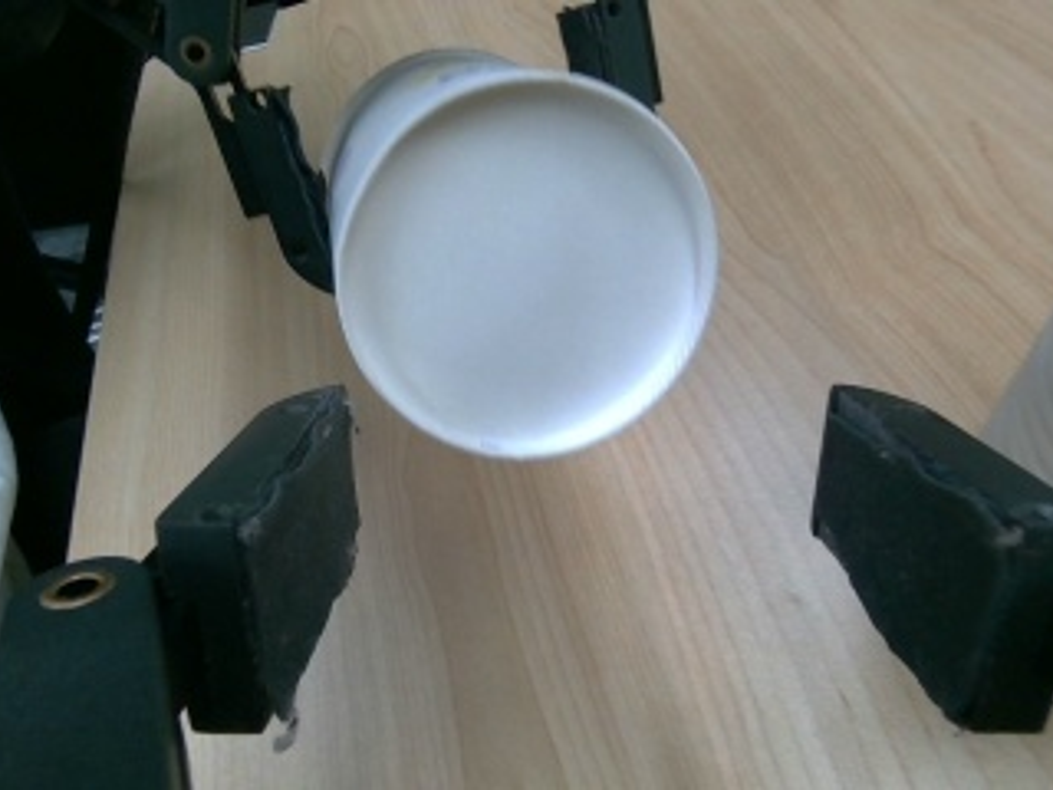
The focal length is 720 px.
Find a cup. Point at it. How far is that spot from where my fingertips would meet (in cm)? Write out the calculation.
Where the fingertips would meet: at (585, 436), depth ≈ 11.2 cm
Cup: at (528, 238), depth ≈ 10.3 cm
Ahead = object depth - fingertip depth = 10.3 - 11.2 = -0.9 cm
Right of the fingertips ≈ -0.9 cm
Down from the fingertips ≈ -2.9 cm
Total distance = √(ahead² + right² + down²) = √((-0.9)² + (-0.9)² + (-2.9)²) = 3.2 cm
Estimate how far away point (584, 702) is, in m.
0.178
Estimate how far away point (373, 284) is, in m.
0.102
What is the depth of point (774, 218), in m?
0.260
